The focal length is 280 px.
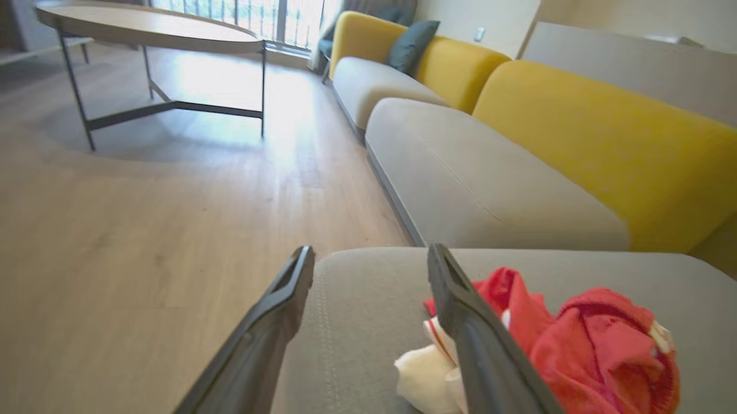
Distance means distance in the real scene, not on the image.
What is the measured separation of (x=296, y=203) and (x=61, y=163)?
2.768ft

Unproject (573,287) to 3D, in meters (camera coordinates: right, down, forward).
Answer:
(0.331, 0.131, 0.453)

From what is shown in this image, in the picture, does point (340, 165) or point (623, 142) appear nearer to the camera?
point (623, 142)

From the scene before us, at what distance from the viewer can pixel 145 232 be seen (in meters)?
0.82

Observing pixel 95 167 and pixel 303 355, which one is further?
pixel 95 167

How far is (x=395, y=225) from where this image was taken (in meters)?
1.12

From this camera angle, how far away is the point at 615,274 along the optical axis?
518 millimetres

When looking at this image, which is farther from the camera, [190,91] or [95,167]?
[190,91]

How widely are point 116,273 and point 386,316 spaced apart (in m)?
0.74

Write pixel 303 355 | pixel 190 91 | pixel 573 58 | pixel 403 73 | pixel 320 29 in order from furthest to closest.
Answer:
pixel 320 29 → pixel 403 73 → pixel 190 91 → pixel 573 58 → pixel 303 355

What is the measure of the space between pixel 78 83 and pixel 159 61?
2.432 ft

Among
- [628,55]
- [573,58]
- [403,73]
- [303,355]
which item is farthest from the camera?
[403,73]

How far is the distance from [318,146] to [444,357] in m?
1.41

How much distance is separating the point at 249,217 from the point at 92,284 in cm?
43.0

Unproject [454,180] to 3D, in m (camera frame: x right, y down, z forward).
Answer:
(0.238, -0.071, 0.786)

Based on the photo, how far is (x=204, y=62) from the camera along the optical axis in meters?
2.37

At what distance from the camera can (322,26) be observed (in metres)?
3.10

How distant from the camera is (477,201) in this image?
698mm

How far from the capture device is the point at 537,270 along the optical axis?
47.2 centimetres

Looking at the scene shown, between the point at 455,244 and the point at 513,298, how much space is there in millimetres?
499

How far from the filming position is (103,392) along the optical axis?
490mm

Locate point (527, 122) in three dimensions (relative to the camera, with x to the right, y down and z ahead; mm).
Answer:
(692, -366, 1229)

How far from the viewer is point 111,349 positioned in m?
0.55
